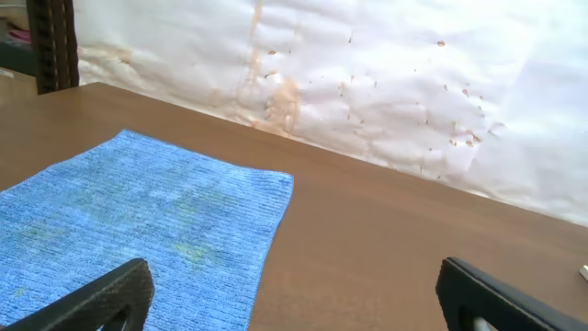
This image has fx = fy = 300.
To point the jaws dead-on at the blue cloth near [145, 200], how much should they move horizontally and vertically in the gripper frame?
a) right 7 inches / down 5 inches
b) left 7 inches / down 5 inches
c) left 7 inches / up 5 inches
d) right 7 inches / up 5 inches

b) left 7 inches / down 5 inches

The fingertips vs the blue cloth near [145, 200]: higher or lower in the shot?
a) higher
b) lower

b) lower

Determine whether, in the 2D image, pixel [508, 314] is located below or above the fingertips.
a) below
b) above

a) below

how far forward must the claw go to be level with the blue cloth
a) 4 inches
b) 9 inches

b) 9 inches

